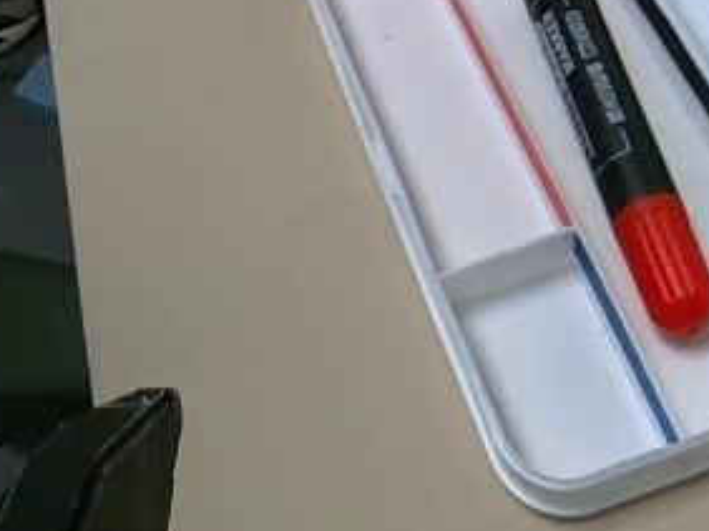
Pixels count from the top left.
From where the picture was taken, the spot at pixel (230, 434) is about 244 millimeters away.
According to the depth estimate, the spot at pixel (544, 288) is 245 millimeters from the camera.
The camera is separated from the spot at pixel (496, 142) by 270 millimeters.
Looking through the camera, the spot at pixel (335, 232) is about 271 millimeters away.
